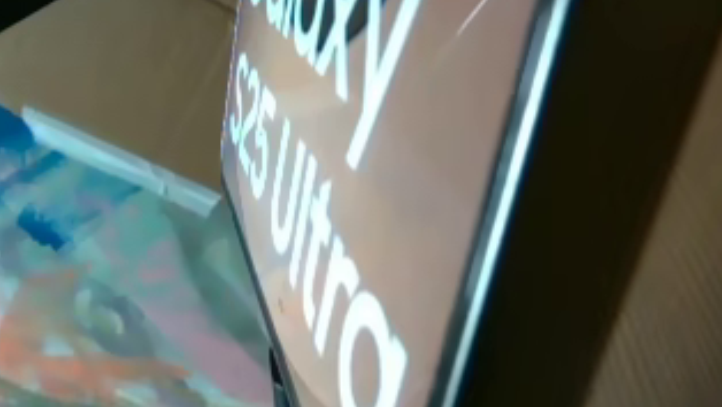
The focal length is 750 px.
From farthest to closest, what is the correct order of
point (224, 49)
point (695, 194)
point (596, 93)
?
point (224, 49) → point (695, 194) → point (596, 93)

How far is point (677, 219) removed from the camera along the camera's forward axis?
13.89 inches

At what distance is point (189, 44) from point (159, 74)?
0.05 m

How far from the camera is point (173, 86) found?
2.491 feet

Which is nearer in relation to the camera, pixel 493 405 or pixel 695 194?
pixel 493 405

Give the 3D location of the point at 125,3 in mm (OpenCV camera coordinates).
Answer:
(-230, -195, 708)

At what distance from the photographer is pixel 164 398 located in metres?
1.05

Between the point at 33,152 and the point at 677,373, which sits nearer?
the point at 677,373

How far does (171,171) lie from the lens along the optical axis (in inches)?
32.29

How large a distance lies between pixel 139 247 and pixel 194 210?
0.302 feet

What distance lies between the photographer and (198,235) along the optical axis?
0.88 m

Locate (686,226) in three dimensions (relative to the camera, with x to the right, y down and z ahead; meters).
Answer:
(0.143, 0.010, 0.345)

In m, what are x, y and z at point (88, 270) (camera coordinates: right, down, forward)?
(-0.343, 0.084, 0.908)

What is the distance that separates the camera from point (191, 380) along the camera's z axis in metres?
1.02

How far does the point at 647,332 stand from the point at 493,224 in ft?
1.08

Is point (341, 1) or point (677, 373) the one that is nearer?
point (341, 1)

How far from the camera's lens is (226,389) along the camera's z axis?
3.407ft

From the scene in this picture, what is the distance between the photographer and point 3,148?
80.3 centimetres

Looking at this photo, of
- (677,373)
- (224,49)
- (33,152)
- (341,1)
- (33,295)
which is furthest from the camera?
(33,295)

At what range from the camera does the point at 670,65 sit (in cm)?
3.2

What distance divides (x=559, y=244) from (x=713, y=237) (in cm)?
32.6

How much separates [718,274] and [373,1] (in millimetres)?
306

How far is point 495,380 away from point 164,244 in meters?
0.89
